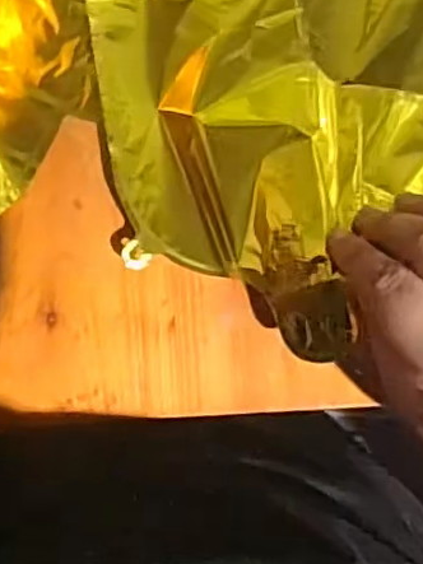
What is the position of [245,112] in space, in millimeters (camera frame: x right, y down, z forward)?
(19, -95, 390)

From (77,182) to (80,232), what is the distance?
0.029 metres

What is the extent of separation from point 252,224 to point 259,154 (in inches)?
1.59

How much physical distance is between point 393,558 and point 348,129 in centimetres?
21.5

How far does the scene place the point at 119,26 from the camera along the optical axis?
0.388 meters

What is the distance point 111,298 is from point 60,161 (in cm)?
8.4

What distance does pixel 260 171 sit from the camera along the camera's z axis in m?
0.384

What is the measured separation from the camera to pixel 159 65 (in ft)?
1.288

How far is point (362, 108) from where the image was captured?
1.286 ft

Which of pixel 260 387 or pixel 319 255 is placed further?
pixel 260 387

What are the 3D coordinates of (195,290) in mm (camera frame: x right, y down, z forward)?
(-9, 4, 399)

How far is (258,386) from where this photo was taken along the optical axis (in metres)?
0.401

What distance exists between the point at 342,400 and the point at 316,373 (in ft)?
0.063

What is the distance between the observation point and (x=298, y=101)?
390 millimetres

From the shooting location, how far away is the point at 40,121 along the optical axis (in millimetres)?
397

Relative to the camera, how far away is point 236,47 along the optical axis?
1.298 feet

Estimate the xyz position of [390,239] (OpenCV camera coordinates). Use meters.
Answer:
(0.084, -0.020, 0.336)

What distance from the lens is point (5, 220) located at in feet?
1.294

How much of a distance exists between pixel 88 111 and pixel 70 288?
0.102 metres
